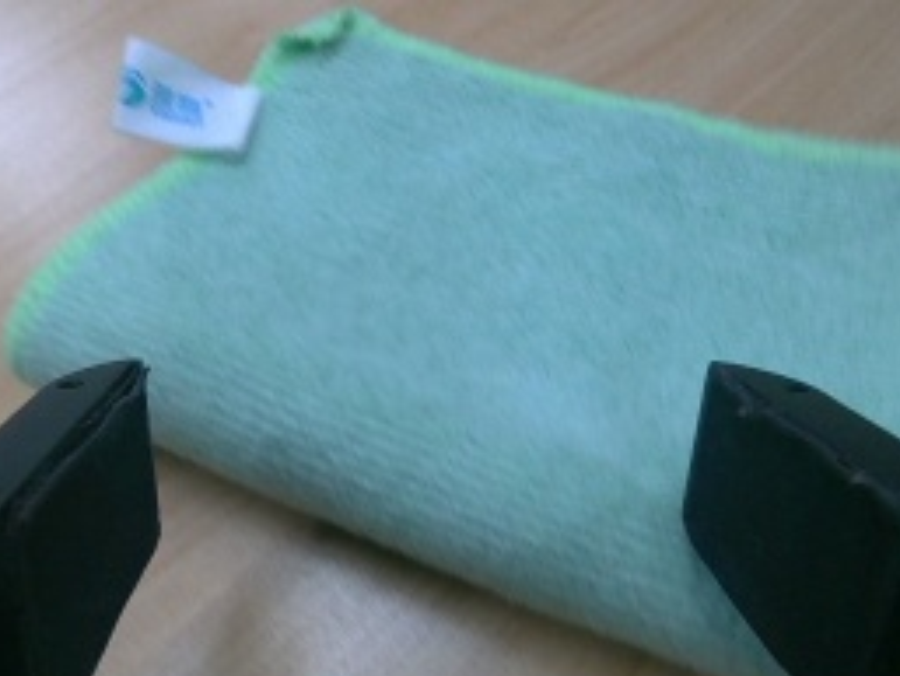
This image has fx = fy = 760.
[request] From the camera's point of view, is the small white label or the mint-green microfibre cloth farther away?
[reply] The small white label.
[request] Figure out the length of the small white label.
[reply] About 3.0 centimetres.
